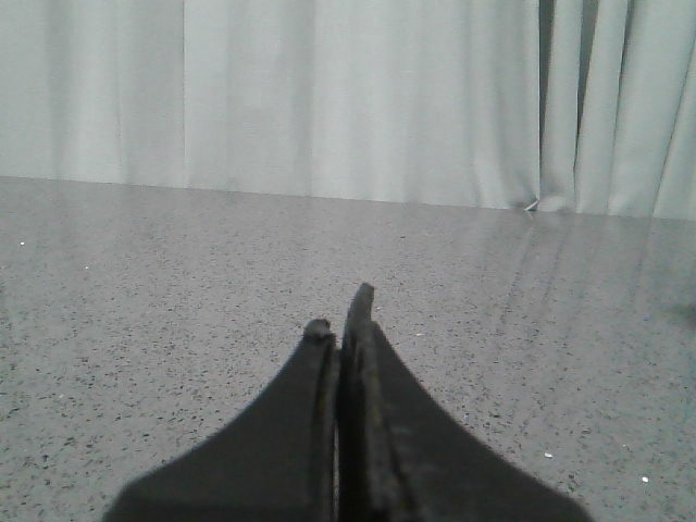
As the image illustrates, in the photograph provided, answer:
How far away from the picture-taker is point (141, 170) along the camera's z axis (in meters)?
0.778

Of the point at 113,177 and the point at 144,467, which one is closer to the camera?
the point at 144,467

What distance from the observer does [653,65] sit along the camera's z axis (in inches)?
29.59

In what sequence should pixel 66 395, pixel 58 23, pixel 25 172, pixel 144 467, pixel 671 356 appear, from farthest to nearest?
pixel 25 172
pixel 58 23
pixel 671 356
pixel 66 395
pixel 144 467

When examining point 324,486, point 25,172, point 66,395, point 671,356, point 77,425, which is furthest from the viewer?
point 25,172

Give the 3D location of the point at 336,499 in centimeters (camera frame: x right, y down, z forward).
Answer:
(-0.2, 4.7, 9.6)

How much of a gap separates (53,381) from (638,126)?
79.0cm

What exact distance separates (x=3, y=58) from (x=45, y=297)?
49.8 centimetres

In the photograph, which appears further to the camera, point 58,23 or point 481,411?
point 58,23

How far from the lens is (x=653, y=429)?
29.4 centimetres

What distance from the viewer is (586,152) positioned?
0.785 metres

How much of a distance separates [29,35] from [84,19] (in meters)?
0.079

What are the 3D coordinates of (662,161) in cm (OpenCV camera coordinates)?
(46.2, -11.1, 79.3)

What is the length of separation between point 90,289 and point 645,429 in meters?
0.391

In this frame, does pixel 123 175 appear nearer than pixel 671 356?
No

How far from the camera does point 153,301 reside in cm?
40.7

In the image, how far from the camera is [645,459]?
10.57 inches

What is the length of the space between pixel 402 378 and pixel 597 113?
0.789 m

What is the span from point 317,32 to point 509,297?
0.455 metres

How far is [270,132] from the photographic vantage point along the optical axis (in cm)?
76.3

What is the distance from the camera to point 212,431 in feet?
0.873

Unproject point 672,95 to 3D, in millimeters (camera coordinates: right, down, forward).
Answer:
(459, -201, 762)

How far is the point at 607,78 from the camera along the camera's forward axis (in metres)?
0.754
